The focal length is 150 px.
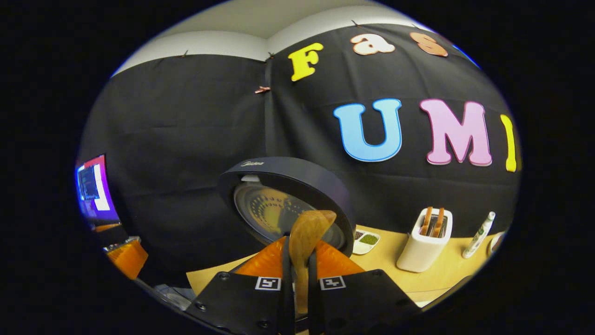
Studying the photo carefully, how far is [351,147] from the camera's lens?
650 mm

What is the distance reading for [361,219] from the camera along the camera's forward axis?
0.657m

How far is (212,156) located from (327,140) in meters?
0.668

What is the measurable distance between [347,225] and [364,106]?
2.115ft

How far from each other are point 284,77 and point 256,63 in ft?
1.146

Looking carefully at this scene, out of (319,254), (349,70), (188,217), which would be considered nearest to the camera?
(319,254)

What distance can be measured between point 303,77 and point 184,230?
131.3 cm

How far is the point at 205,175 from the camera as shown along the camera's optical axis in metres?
0.768

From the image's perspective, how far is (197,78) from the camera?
597 mm

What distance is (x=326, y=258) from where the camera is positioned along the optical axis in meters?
0.092

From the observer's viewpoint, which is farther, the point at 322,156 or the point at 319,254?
the point at 322,156

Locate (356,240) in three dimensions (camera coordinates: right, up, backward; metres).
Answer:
(0.224, -0.305, -0.488)

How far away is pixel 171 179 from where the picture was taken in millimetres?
621

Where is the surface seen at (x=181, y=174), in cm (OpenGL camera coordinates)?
(-67.5, -2.3, -66.7)

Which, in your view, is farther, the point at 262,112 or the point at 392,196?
the point at 262,112

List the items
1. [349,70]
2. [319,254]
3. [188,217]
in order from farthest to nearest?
1. [188,217]
2. [349,70]
3. [319,254]

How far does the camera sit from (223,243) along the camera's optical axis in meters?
0.861

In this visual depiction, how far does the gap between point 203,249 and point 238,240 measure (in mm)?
290

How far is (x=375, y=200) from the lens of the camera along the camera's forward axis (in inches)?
24.03

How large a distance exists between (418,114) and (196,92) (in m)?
1.171

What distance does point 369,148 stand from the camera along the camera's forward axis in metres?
0.598

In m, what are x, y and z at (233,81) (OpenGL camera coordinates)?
(-0.445, 0.695, -0.771)

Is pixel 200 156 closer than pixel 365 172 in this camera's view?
No
